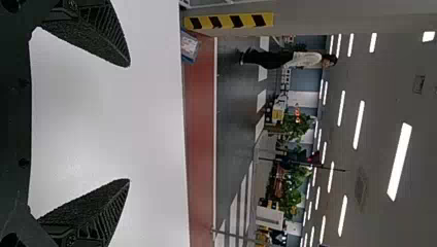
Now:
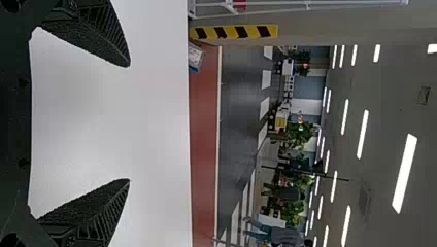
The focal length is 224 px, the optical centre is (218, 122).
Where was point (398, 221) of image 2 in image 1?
[393, 208]
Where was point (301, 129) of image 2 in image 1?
[298, 121]
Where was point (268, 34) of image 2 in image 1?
[263, 23]
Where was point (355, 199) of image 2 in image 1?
[351, 188]
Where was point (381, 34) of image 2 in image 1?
[379, 20]
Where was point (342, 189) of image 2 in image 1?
[339, 180]
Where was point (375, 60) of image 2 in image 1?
[371, 50]
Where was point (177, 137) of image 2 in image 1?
[171, 114]
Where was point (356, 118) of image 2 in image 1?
[352, 110]
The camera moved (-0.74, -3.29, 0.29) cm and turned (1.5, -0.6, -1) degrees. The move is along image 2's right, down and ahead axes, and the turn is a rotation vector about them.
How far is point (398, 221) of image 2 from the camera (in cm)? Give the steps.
Match in image 1: (393, 208)
Lens distortion: small
Without the rotation = (393, 208) rotated by (-1.5, 0.6, 1) degrees = (397, 219)
Shift in y = 219 - 221 = -2 px, too small to triangulate
Depth by eye ≈ 348.4 cm
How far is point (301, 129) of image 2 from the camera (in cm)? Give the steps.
Match in image 1: (298, 121)
Lens distortion: small
Without the rotation = (298, 121) rotated by (-1.5, 0.6, 1) degrees = (301, 128)
Shift in y = 128 - 129 = -1 px, too small to triangulate
Depth by eye ≈ 887.5 cm
